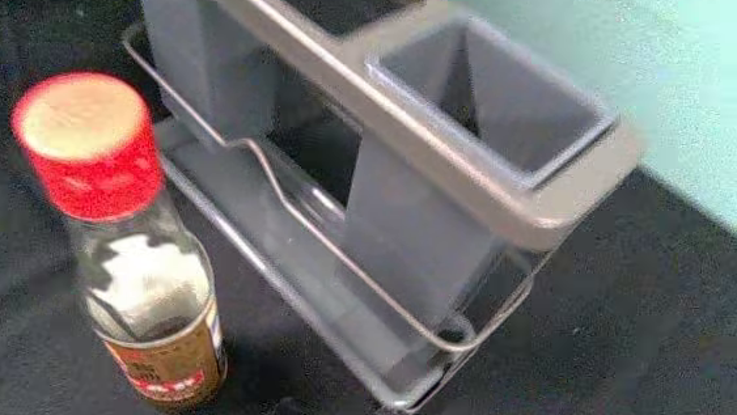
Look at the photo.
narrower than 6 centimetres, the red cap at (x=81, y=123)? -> Yes
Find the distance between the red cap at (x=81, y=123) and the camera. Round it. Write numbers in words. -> Twelve centimetres
